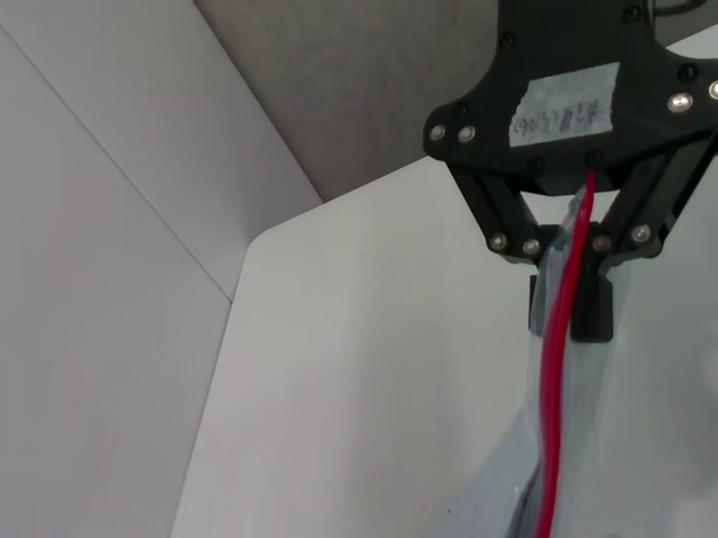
more remote of the surface at (39, 517) and the surface at (466, 346): the surface at (466, 346)
distance camera to the surface at (298, 297): 65.7 centimetres
the surface at (353, 360) z distance from camera: 54.4 centimetres
farther from camera (the surface at (686, 371) vs the surface at (703, 211)): the surface at (703, 211)
distance from camera to the surface at (22, 57): 56.8 centimetres
the surface at (353, 360) / the surface at (39, 517) distance: 24.2 centimetres
